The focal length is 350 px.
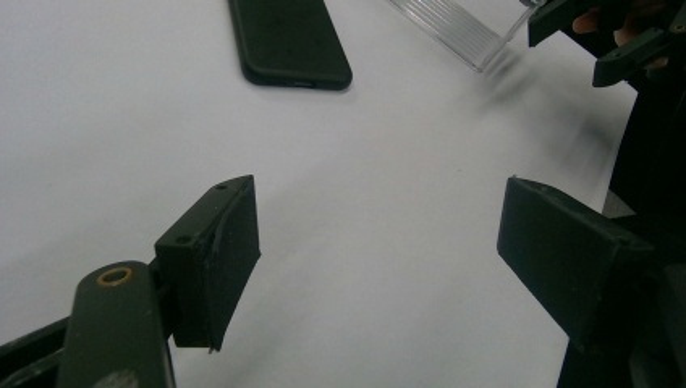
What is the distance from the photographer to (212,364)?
0.140 m

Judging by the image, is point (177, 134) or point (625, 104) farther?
point (625, 104)

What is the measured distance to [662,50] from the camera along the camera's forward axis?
22.4 centimetres

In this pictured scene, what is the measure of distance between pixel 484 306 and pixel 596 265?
141 millimetres

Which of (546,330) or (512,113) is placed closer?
(546,330)

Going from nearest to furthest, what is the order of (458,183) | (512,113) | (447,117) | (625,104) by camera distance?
(458,183) → (447,117) → (512,113) → (625,104)

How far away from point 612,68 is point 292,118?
20.9cm

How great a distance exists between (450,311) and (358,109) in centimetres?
14.3

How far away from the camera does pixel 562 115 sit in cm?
34.4

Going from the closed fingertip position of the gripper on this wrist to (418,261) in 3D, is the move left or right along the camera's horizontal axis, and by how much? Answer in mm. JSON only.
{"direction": "right", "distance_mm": 33}

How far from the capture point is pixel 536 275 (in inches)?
3.43

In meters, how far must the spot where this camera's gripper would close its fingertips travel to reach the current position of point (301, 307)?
0.075

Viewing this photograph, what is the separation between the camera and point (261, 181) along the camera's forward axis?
0.189 metres

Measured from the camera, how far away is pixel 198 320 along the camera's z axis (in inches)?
2.78

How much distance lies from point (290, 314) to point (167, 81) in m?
0.147

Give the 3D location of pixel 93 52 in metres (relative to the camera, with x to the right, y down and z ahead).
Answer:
(-0.137, -0.078, 0.192)

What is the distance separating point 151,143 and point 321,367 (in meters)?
0.137

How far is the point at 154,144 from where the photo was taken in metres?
0.178

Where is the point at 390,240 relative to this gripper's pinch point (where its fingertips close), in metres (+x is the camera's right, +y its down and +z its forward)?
(0.017, 0.020, 0.087)

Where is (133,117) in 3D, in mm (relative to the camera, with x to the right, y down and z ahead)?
(-108, -40, 181)

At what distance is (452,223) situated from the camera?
0.730 feet

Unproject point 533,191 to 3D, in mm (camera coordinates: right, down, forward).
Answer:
(49, 0, 89)

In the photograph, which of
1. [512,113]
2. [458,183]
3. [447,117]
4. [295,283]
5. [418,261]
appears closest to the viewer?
[295,283]

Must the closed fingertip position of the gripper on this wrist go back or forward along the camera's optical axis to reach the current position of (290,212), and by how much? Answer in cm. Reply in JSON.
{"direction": "forward", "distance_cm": 7.3}

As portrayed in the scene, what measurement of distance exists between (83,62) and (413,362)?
232mm

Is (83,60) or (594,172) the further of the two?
(594,172)

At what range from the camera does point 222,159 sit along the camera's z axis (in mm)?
187
